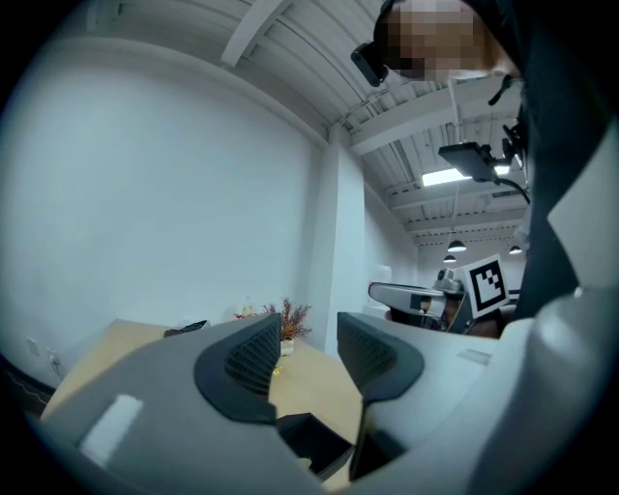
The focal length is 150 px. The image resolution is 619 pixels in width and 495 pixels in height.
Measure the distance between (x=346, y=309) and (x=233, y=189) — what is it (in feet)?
4.353

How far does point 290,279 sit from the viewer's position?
1.139 m

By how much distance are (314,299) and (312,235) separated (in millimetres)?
572

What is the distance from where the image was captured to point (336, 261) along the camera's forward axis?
3.864ft

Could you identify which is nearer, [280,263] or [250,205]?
[250,205]

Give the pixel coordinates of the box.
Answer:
(311, 440)

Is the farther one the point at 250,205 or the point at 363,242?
the point at 363,242

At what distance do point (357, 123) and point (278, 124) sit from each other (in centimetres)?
97.2

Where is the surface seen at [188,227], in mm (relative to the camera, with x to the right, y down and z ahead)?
(-675, -99, 669)

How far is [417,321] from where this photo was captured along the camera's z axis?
0.439ft

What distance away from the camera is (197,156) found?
67.2cm

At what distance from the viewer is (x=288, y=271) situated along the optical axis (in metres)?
1.131

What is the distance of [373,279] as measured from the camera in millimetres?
1627

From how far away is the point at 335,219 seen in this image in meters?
1.224

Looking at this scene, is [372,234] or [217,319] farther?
[372,234]

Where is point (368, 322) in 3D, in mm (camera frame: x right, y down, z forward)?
(33, 44, 74)

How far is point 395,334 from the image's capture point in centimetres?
5.7

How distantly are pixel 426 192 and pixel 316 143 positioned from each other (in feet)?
8.206
